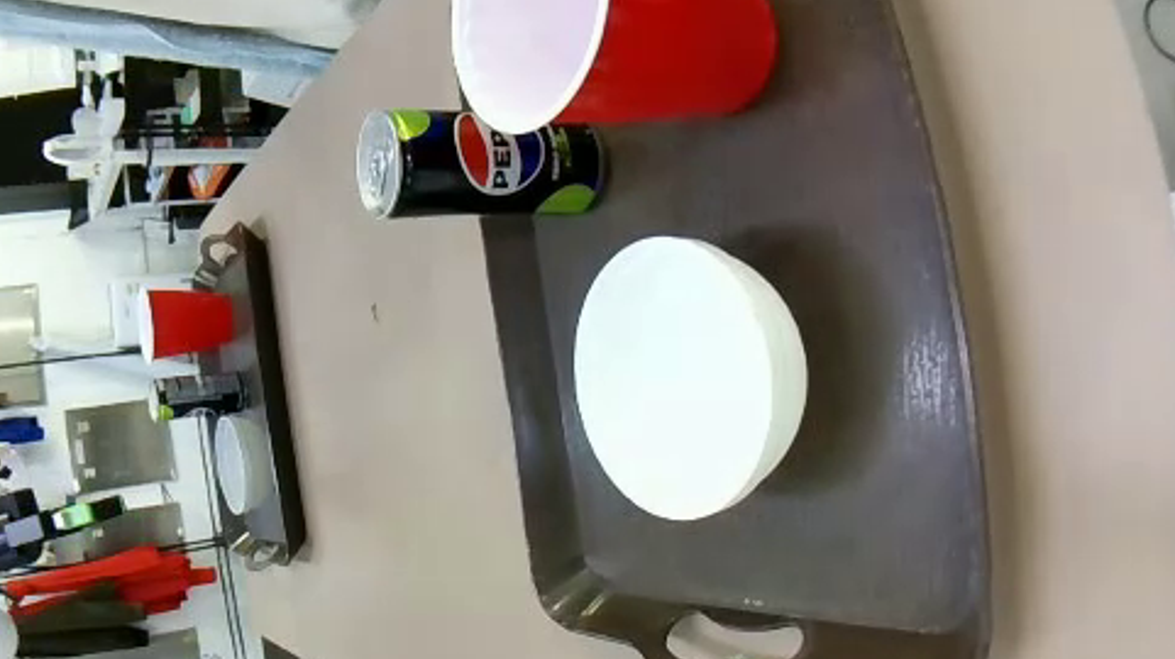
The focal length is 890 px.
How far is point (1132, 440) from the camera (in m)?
0.226
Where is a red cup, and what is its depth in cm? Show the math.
Position in the image: (179, 320)
Edges: (185, 291), (185, 355)
Apparent size = 355 - 291 = 64 px
Real size ≈ 7.6 cm
Depth = focal length · real size / apparent size = 890 · 7.6 / 64 = 105.7 cm
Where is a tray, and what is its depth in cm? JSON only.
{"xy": [863, 543], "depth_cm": 33.2}
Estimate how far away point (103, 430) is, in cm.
422.2
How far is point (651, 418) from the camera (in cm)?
35.3
